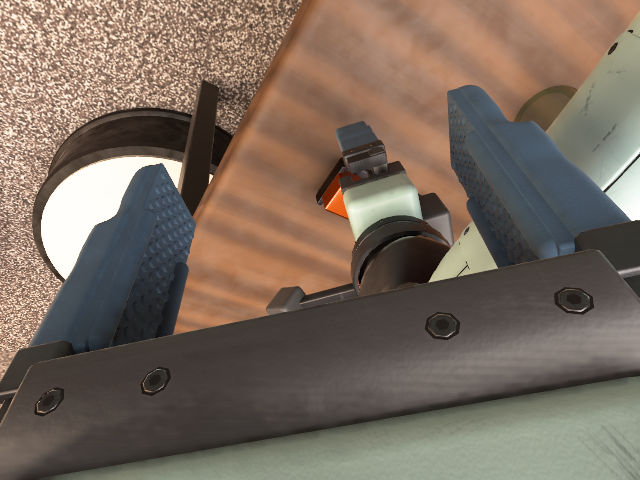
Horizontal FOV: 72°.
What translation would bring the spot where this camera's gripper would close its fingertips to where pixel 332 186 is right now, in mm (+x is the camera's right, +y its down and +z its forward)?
(16, -27, 290)

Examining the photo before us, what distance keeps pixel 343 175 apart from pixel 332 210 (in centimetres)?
3.7

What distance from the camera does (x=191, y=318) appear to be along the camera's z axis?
581 mm

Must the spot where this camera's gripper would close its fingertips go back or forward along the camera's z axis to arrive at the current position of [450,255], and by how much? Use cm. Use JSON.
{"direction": "forward", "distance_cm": 5.1}

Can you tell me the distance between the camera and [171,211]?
0.473 ft

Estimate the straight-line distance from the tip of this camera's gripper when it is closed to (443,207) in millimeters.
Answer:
191

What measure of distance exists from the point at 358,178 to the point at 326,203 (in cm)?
4.5

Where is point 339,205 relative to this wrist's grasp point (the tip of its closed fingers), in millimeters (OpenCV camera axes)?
(23, -8, 287)

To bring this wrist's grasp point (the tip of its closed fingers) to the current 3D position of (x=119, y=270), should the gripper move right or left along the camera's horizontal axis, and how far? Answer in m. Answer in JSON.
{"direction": "left", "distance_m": 0.046}

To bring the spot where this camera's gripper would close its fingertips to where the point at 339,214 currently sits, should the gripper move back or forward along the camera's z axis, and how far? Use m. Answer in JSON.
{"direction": "forward", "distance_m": 0.295}

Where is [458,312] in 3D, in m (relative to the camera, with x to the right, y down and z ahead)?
(0.020, 0.010, 0.062)

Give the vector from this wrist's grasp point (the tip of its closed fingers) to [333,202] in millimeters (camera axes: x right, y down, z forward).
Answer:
(17, -11, 284)

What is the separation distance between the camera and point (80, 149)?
1.132 m

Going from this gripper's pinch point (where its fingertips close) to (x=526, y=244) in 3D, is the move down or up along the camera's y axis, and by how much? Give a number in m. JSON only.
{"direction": "down", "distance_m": 0.027}

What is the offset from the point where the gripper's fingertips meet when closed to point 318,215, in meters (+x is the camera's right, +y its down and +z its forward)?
(0.002, -0.001, 0.348)

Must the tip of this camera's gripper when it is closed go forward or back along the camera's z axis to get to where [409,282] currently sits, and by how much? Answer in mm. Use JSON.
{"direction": "forward", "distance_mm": 78}

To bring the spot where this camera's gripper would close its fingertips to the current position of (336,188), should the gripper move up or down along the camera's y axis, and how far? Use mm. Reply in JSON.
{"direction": "up", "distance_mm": 24}

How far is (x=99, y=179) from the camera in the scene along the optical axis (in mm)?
1135

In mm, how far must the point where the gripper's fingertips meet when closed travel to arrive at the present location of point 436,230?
160
